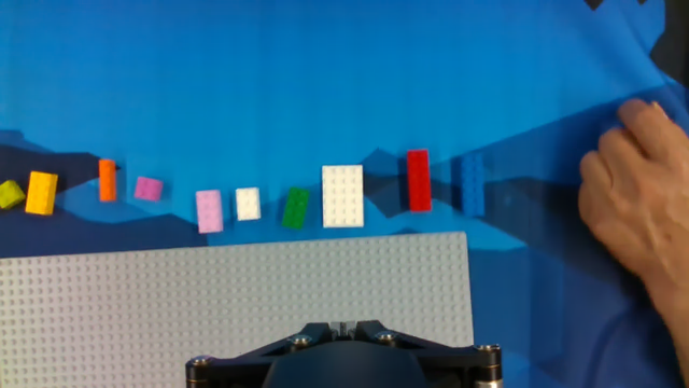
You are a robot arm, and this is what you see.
Operator: i need the depth for the orange brick at (108, 179)
[A] 7 inches
[B] 15 inches
[C] 31 inches
[D] 4 inches
Robot: B
Operator: What's the z-distance of the lime brick at (11, 194) from the camera?
[A] 10 inches
[B] 15 inches
Robot: B
Operator: Quick one: depth of the blue cloth at (323, 77)?
[A] 16 inches
[B] 9 inches
Robot: A
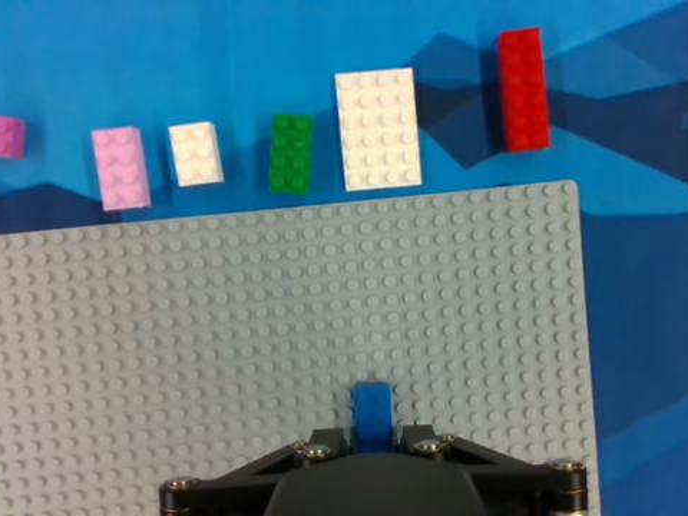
Operator: i need the depth for the grey baseplate at (202, 330)
[A] 11 inches
[B] 22 inches
[C] 3 inches
[D] 6 inches
Robot: A
Operator: What's the z-distance of pixel (465, 420) from the camera?
[A] 22 inches
[B] 16 inches
[C] 11 inches
[D] 8 inches
Robot: C
Operator: Quick one: depth of the small blue Lego block at (371, 407)?
[A] 4 inches
[B] 11 inches
[C] 7 inches
Robot: B
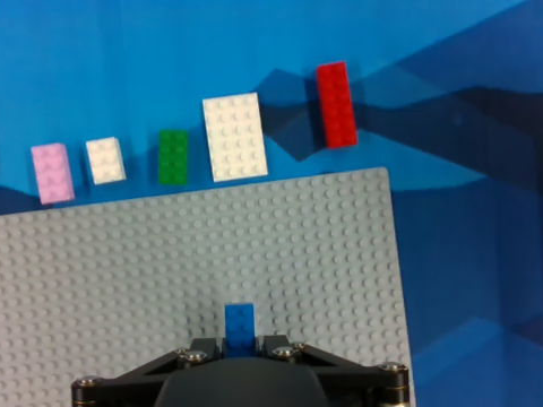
Operator: i need the depth for pixel (473, 29)
[A] 21 inches
[B] 42 inches
[C] 11 inches
Robot: C
Operator: What's the z-distance of pixel (352, 36) from the camera?
[A] 6 inches
[B] 29 inches
[C] 17 inches
[D] 10 inches
Robot: D
Operator: Quick one: depth of pixel (493, 51)?
[A] 16 inches
[B] 11 inches
[C] 24 inches
[D] 37 inches
Robot: B
